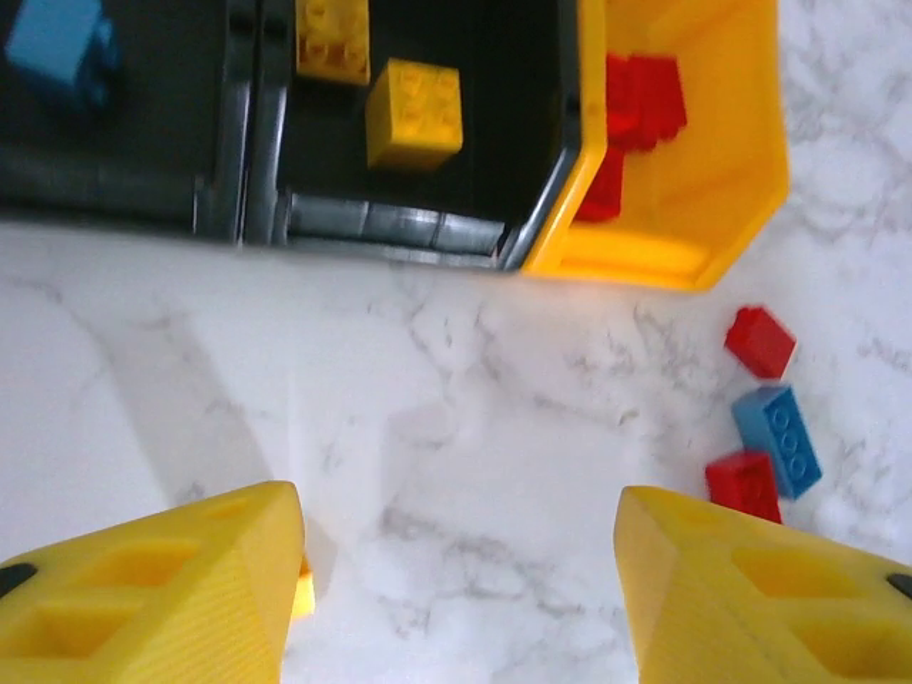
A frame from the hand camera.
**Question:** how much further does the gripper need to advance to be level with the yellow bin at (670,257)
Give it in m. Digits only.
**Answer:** 0.199

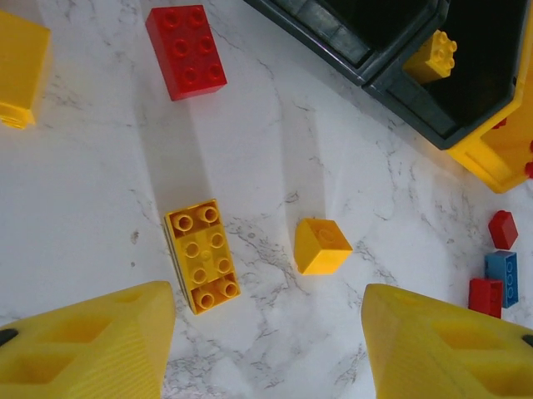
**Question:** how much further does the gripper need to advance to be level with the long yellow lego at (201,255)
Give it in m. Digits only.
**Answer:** 0.082

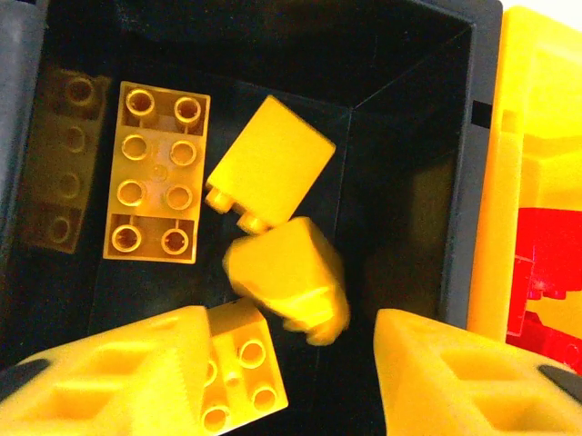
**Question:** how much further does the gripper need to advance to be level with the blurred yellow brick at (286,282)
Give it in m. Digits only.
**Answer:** 0.031

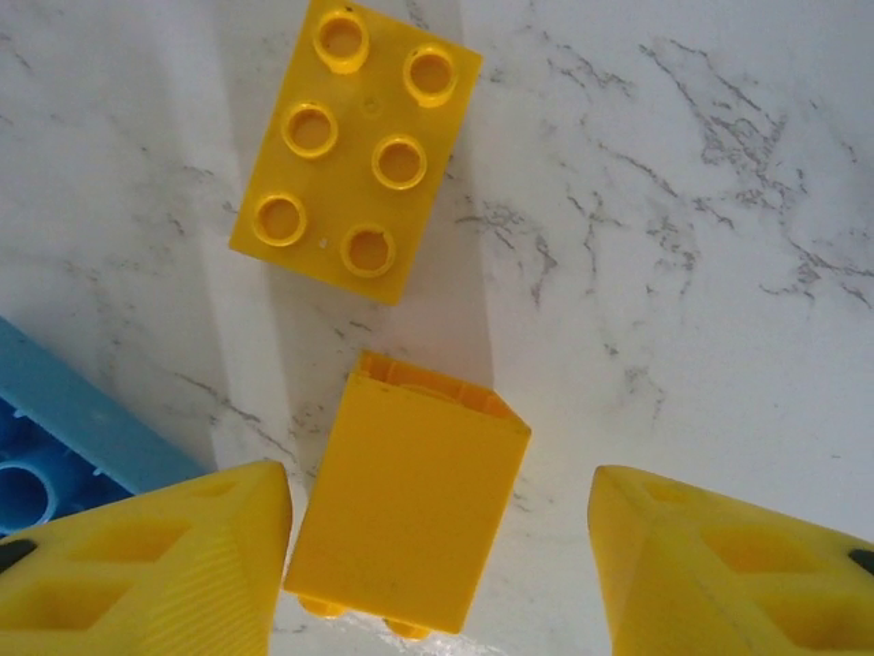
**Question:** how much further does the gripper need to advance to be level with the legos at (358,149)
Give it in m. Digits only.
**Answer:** 0.026

